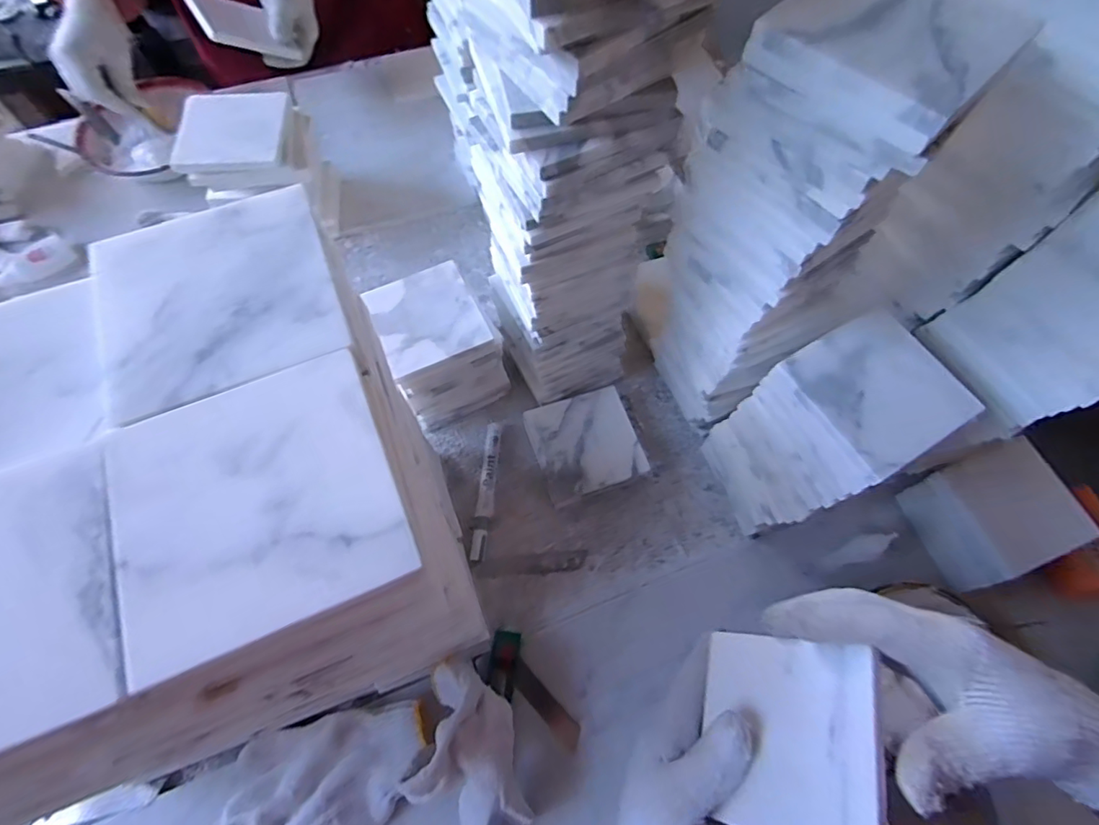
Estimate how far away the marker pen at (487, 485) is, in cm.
55.3
